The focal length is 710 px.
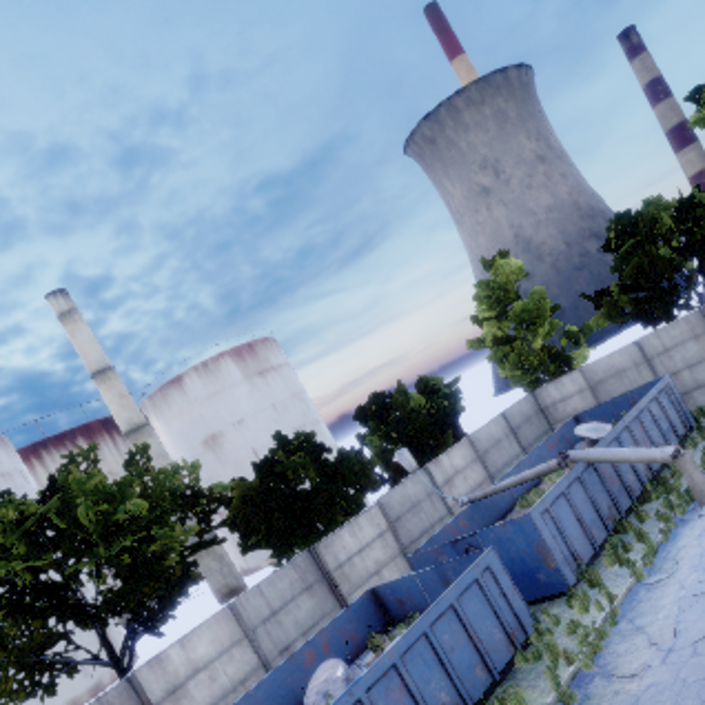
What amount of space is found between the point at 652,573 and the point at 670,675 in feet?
14.4

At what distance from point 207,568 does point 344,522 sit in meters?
31.2

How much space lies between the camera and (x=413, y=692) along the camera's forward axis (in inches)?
480

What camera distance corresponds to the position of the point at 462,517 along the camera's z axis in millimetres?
21100

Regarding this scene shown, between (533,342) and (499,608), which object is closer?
(499,608)

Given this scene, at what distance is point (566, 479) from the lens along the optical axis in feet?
58.4

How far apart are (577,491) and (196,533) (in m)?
12.0

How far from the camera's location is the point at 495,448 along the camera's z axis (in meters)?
28.2

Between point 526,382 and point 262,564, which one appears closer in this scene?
point 526,382

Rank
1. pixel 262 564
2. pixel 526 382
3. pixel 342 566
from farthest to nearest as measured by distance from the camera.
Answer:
pixel 262 564 → pixel 526 382 → pixel 342 566

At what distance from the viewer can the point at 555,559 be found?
16121 millimetres

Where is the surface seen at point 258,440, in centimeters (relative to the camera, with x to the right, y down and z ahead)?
(-734, 759, 5936)

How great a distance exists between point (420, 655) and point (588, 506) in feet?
24.6

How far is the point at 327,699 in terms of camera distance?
44.1 ft

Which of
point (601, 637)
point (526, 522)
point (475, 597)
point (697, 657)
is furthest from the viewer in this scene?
point (526, 522)

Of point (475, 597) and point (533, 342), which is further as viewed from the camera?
point (533, 342)

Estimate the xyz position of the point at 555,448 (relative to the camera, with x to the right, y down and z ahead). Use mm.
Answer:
(7761, 3755, 25810)

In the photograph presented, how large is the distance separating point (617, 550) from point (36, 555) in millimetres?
14875

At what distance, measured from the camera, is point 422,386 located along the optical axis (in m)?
31.8

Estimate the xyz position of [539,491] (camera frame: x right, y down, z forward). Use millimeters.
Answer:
(6409, 4781, 23000)

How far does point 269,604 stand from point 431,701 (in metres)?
7.74

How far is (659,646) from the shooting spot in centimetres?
1158

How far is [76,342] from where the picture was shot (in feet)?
178
